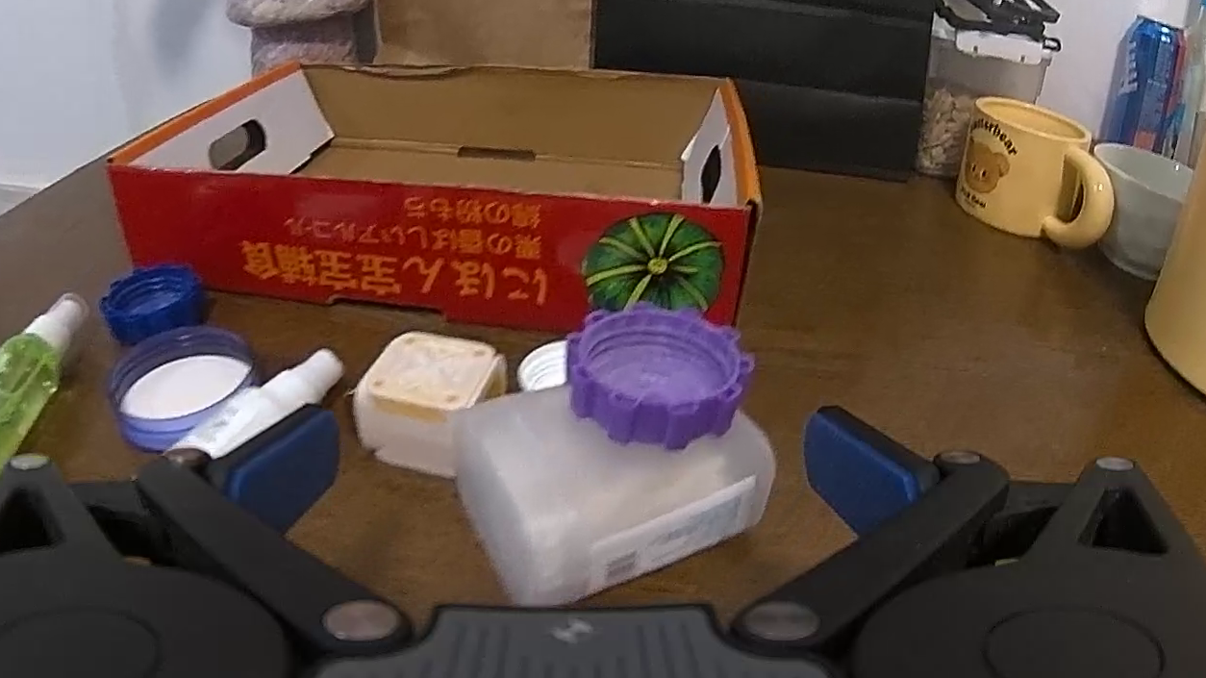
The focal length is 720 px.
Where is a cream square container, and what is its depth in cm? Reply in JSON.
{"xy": [429, 400], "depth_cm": 23.0}
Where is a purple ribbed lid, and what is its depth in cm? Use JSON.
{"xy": [661, 377], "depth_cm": 19.9}
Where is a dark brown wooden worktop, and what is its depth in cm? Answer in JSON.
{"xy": [910, 318], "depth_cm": 34.2}
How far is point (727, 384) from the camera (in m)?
0.194
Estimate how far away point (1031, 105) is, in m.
0.474
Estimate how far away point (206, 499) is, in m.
0.073
